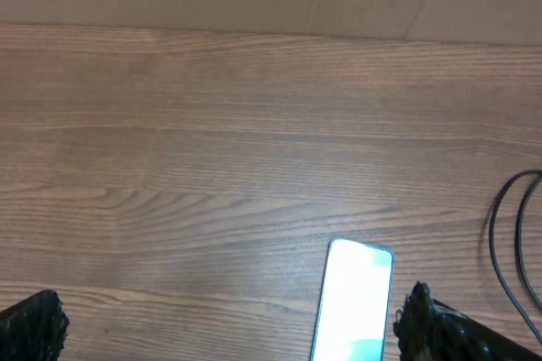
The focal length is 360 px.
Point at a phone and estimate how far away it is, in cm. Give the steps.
Position in the image: (351, 324)
Edges: (320, 309), (386, 318)
Span in pixels = √((386 - 320)² + (318 - 309)²) = 67 px
Real span ≈ 7.4 cm
Depth = focal length · real span / span in pixels = 360 · 7.4 / 67 = 39.8 cm
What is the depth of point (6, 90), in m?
0.506
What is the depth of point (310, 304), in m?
0.413
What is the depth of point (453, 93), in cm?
49.5
